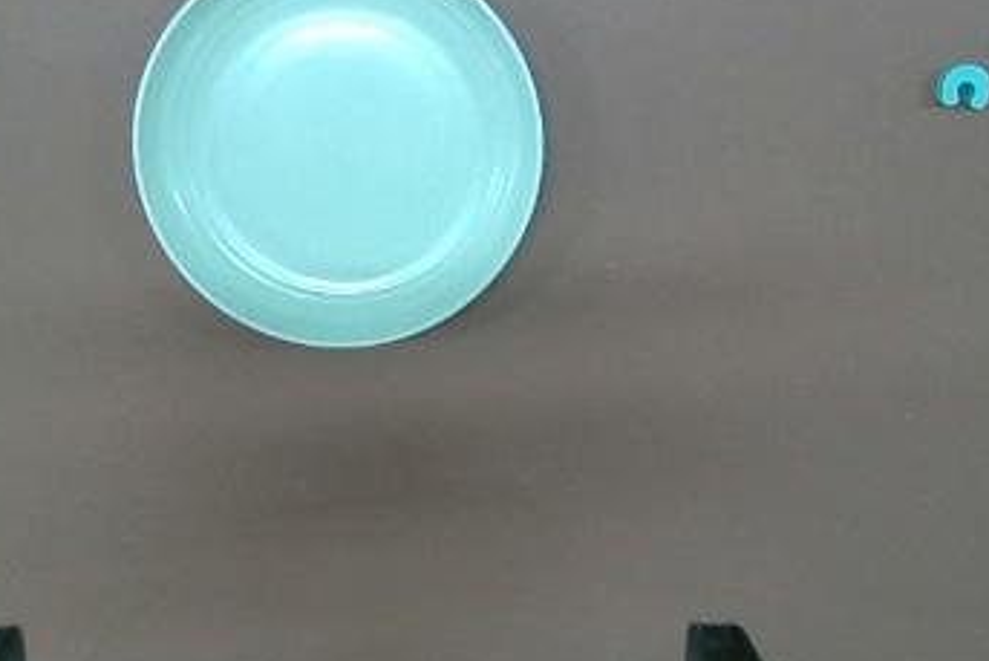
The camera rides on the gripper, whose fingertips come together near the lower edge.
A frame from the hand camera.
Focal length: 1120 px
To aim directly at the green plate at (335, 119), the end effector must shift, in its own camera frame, up.
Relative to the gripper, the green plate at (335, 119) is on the left.
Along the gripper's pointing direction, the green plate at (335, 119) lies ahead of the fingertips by 39.7 cm.
